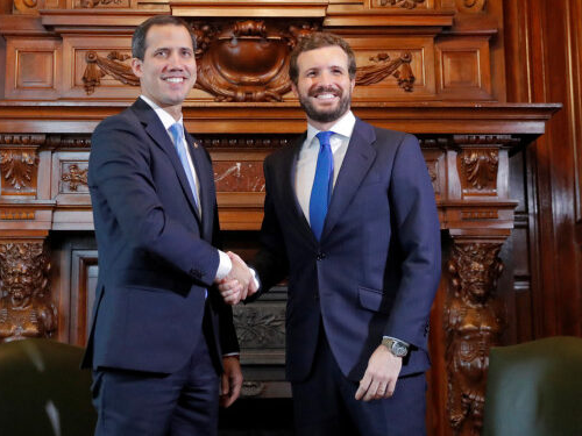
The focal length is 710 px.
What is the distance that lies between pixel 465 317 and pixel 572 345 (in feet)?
3.79

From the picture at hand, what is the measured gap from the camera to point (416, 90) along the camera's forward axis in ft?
11.2

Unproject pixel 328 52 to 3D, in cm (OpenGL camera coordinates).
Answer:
(10, 45, -192)

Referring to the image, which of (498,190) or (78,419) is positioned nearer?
(78,419)

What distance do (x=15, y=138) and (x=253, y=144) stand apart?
0.99m

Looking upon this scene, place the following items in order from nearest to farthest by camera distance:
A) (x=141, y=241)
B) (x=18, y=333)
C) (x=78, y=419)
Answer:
(x=141, y=241)
(x=78, y=419)
(x=18, y=333)

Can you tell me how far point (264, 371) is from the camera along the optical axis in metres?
3.11

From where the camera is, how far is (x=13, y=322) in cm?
292

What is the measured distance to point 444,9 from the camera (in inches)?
134

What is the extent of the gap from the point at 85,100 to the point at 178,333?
195cm

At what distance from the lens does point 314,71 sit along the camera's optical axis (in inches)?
75.6

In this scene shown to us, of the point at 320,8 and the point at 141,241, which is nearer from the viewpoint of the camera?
the point at 141,241

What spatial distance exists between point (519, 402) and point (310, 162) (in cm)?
85

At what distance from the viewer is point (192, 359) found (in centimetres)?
166

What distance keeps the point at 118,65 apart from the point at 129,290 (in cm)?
198

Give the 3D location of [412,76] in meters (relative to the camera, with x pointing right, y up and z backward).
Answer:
(0.58, 0.68, -3.40)

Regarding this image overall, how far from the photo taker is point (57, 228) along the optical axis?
9.73 feet

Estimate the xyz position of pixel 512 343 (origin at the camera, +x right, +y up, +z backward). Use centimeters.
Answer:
(102, -58, -328)

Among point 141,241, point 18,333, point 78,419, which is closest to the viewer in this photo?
point 141,241

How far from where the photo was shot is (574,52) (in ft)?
11.4

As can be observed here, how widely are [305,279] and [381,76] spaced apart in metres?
1.82

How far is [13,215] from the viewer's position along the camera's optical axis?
2900 millimetres

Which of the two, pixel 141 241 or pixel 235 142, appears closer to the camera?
pixel 141 241
